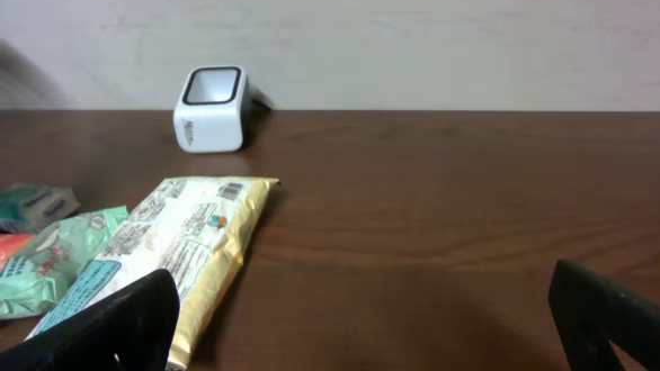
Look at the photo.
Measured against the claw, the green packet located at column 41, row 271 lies left.
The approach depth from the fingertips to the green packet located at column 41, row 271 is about 14.2 cm.
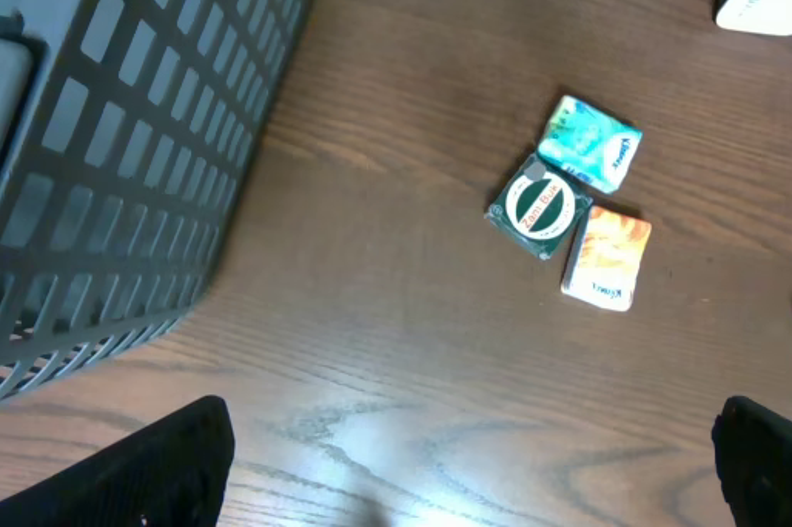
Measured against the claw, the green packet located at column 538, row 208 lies right.
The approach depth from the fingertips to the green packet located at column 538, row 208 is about 30.3 cm.
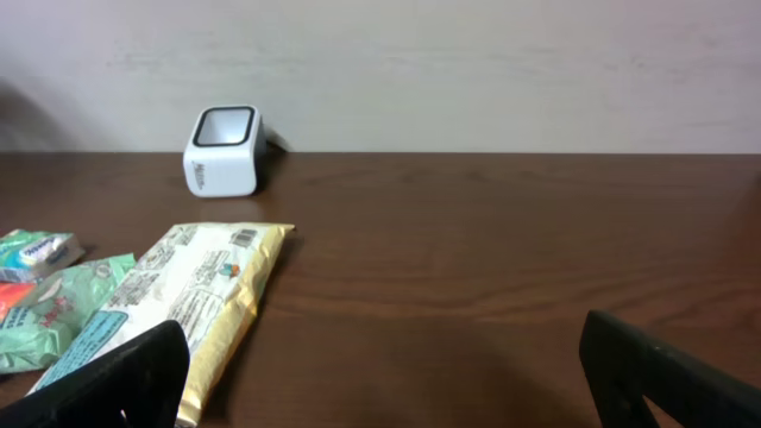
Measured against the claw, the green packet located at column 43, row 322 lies left.
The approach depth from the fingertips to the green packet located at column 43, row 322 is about 14.2 cm.
